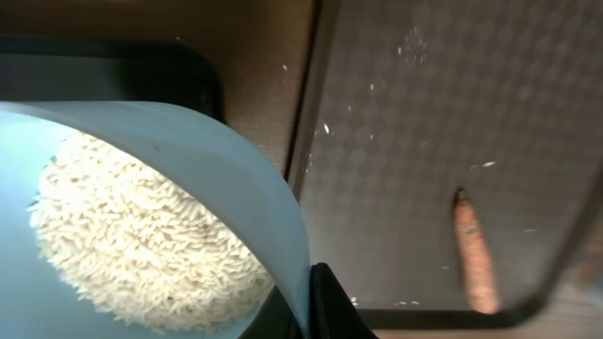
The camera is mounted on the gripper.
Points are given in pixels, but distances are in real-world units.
How far does the spot at (542, 108) sit from the spot at (463, 196)?
Best guess: 3.7 inches.
Check whether the distance from the camera to the spot at (328, 139) exceeds 7 inches. Reply YES or NO.
YES
distance camera the spot at (452, 201)
It's 10.5 inches away.
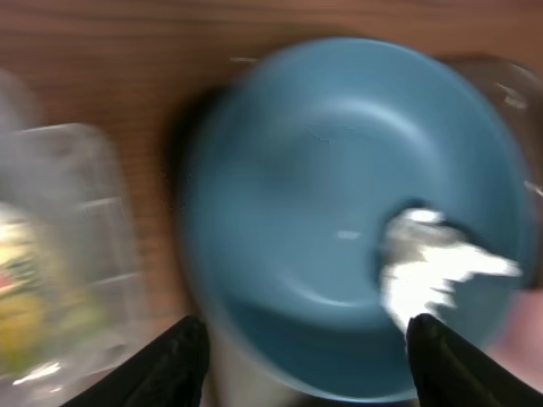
How far does the spot at (22, 45) sit from the spot at (160, 120)?
Best guess: 3.6 inches.
Check whether the distance from the camera to the spot at (105, 337) exceeds 10 inches. Reply YES or NO.
NO
distance camera the spot at (22, 45)
It's 9.2 inches away.
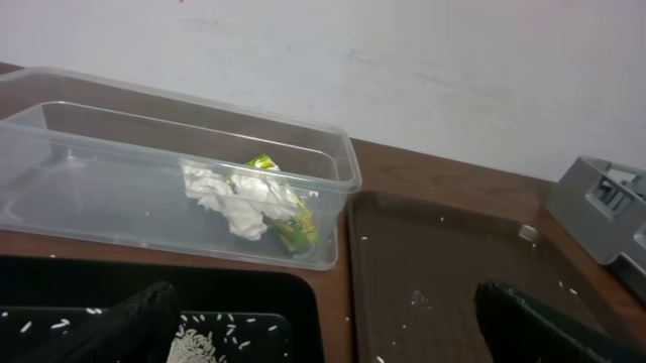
How far does the spot at (477, 48) sit from the spot at (59, 162)?
Best guess: 22.7 inches.
Check whether the distance from the camera to the spot at (293, 163) exceeds 30 inches. Reply YES or NO.
NO
distance camera the spot at (59, 162)
It's 9.7 inches away.
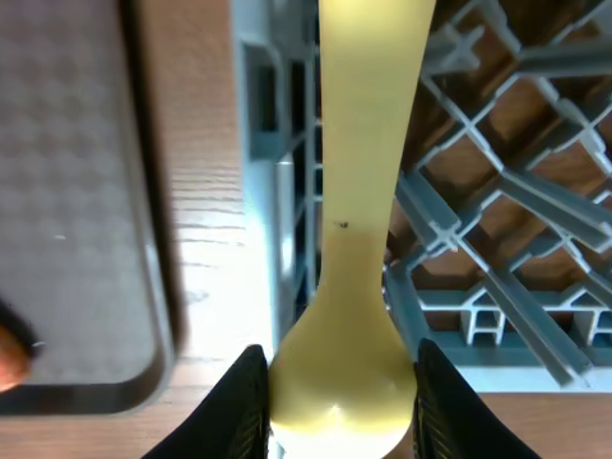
How far does the spot at (432, 161) sit from the spot at (390, 149)?
Best guess: 5.3 inches.
Check whether the distance from the camera to the spot at (80, 156) exceeds 15 inches. Reply YES or NO.
NO
distance camera the spot at (344, 339)
It's 3.6 inches away.
